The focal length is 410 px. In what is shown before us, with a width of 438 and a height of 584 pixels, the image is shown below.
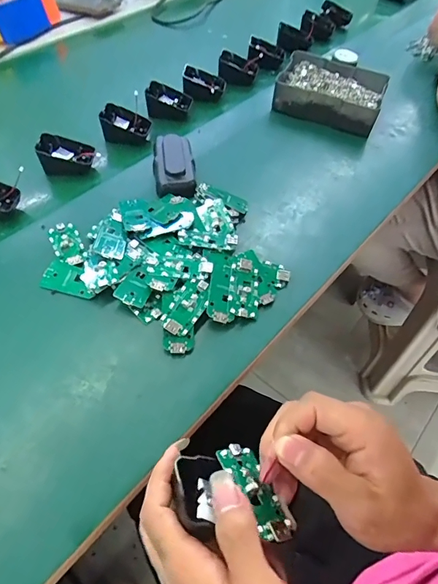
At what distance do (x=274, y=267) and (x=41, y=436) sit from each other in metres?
0.280

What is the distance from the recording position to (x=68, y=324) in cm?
40.3

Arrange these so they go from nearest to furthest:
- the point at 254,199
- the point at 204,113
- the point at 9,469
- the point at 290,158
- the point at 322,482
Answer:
the point at 322,482 → the point at 9,469 → the point at 254,199 → the point at 290,158 → the point at 204,113

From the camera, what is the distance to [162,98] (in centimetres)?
62.4

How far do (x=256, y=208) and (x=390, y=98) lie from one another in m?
0.383

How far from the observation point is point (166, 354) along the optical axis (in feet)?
1.267

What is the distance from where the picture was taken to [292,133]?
0.632 meters

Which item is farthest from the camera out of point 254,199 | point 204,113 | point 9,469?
point 204,113

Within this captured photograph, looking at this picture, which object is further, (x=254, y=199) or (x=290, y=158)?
(x=290, y=158)

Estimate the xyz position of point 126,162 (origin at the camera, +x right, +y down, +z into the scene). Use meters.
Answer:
(-0.133, -0.186, 0.589)

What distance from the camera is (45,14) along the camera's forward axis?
31.28 inches

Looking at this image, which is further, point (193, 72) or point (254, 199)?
point (193, 72)

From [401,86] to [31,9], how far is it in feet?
2.315

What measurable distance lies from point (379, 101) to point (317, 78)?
110mm

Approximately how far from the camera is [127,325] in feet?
1.322

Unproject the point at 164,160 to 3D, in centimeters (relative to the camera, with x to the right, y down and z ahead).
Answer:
(-6.8, -16.6, 51.6)

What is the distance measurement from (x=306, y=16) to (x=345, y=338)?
815 mm

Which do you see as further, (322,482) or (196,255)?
(196,255)

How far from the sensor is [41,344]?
39.3 centimetres

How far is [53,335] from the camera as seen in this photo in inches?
15.67

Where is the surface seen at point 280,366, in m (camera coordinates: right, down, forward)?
(0.178, 0.216, 1.182)

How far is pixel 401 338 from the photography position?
3.449 ft

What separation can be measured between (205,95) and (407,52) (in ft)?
1.612
